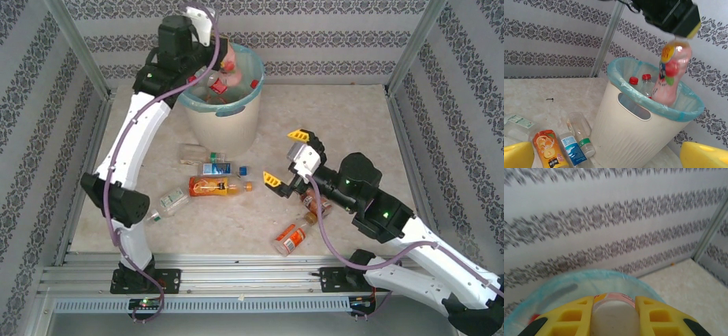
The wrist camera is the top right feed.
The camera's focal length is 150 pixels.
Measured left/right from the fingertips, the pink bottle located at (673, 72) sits 6.0in right.
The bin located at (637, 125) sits 10.7in from the gripper's fingertips.
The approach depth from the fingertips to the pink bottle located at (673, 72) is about 10.0in.
